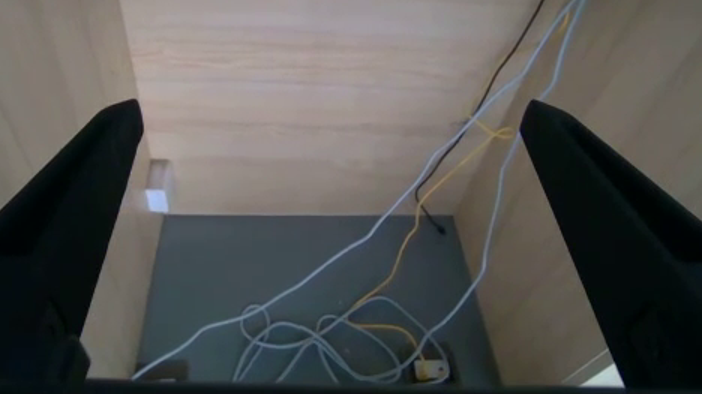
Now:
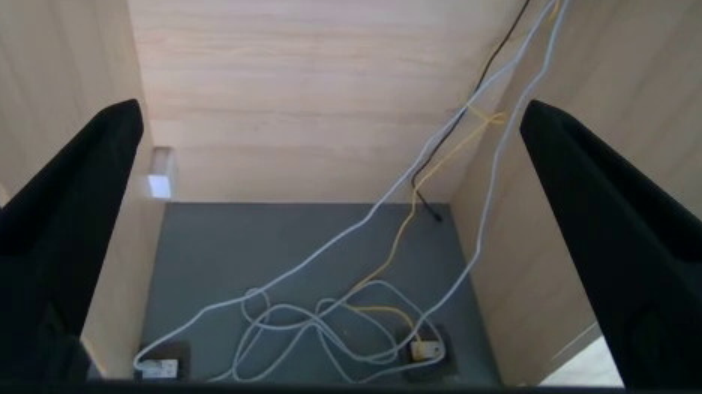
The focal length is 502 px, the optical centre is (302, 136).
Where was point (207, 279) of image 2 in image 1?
[206, 295]
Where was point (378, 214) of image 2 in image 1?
[381, 229]
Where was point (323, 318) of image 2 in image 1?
[324, 336]
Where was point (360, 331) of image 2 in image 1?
[363, 350]
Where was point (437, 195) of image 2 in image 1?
[440, 208]
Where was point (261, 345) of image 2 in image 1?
[261, 364]
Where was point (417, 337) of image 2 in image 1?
[421, 356]
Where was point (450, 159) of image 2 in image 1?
[455, 172]
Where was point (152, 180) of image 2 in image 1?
[148, 194]
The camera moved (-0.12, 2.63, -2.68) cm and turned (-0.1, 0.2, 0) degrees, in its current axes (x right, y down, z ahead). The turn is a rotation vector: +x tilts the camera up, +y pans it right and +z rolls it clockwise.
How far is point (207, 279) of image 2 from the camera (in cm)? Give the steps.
Match in image 1: (206, 295)
Lens distortion: small
Without the rotation = (206, 295) rotated by (0.1, -0.2, 0) degrees = (204, 294)
Shift in y = 294 − 279 = 15 px
Pixels from centre = 294 − 136 = 158 px
Depth = (focal length × move down − pixels from centre × move ahead) / shift = (502 × 2.63 − 158 × (-2.68)) / 15 = (1320.26 − (-423.44)) / 15 = 1743.7 / 15 = 116.2 cm
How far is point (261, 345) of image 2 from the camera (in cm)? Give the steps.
Match in image 1: (261, 364)
Lens distortion: small
Without the rotation = (261, 364) rotated by (0.1, -0.2, 0) degrees = (259, 363)
Shift in y = 363 − 345 = 18 px
Pixels from centre = 363 − 136 = 227 px
Depth = (focal length × move down − pixels from centre × move ahead) / shift = (502 × 2.63 − 227 × (-2.68)) / 18 = (1320.26 − (-608.36)) / 18 = 1928.62 / 18 = 107.1 cm
